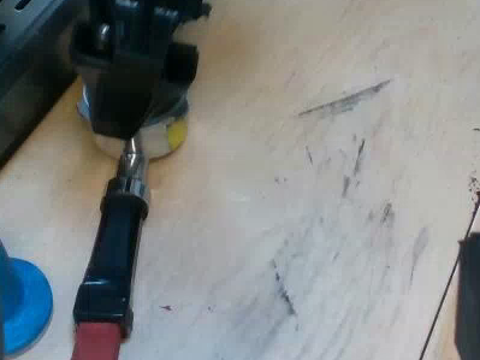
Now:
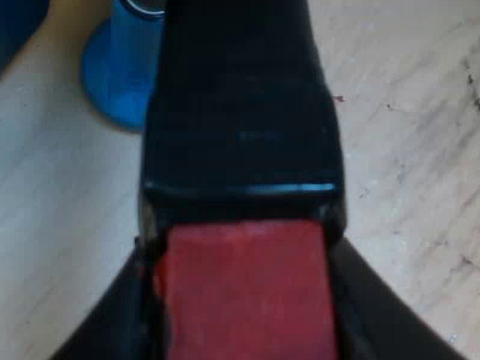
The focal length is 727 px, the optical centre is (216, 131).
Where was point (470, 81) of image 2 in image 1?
[278, 277]
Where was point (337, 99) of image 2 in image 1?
[165, 308]
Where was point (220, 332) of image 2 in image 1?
out of view
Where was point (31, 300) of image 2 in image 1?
out of view
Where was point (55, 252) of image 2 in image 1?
out of view
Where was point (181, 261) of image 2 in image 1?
moved
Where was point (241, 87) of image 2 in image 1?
moved
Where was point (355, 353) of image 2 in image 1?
on the gripper
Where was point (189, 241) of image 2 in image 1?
moved
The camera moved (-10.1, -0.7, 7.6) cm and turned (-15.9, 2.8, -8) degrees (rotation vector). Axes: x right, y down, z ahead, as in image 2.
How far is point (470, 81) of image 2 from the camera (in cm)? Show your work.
Same point in image 1: (278, 277)
Lens distortion: small
With the camera's turn undone = (278, 277) rotated by (15.9, -2.8, 8) degrees = (235, 78)
Parallax in x = 235 - 470 = -235 px
Pixels from centre = 235 - 216 = 19 px
Depth = (focal length · move right - pixels from centre · move ahead) / parallax = (727 · (-10.1) - 19 · 7.6) / (-235) = (-7342.7 - 144.4) / (-235) = -7487.1 / (-235) = 31.9 cm
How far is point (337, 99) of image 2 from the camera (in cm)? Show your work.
Same point in image 1: (165, 308)
Lens distortion: small
With the camera's turn undone = (165, 308) rotated by (15.9, -2.8, 8) degrees = (121, 93)
Parallax in x = 121 - 337 = -216 px
Pixels from centre = 121 - 216 = -95 px
Depth = (focal length · move right - pixels from centre · move ahead) / parallax = (727 · (-10.1) - (-95) · 7.6) / (-216) = (-7342.7 - (-722)) / (-216) = -6620.7 / (-216) = 30.7 cm
